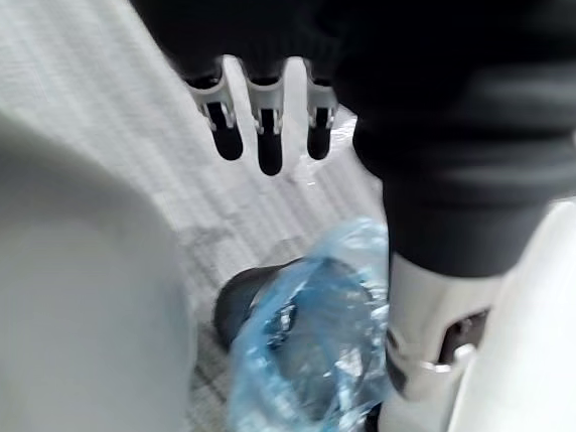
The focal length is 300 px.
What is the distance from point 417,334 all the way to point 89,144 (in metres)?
0.587

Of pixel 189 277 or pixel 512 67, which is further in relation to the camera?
pixel 189 277

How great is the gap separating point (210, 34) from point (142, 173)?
53.0 cm

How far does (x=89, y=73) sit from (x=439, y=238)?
2.120 ft

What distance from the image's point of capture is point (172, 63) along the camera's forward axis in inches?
3.69

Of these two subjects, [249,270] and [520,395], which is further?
[249,270]

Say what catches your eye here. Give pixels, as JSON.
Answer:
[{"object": "small bin", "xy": [236, 307]}]

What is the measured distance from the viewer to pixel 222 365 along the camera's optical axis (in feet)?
1.857

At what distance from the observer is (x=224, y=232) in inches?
23.80

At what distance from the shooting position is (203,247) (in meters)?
0.582

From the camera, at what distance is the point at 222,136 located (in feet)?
0.542

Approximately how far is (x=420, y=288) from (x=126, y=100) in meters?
0.619

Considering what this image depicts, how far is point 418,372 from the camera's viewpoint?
74mm

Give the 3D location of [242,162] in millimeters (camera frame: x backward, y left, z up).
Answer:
(-642, 95, 112)

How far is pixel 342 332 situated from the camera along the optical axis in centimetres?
45.7

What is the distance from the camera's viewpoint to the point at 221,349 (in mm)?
570

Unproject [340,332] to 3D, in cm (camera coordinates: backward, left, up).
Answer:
(-45.9, -8.1, -17.9)

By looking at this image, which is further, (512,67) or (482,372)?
(482,372)
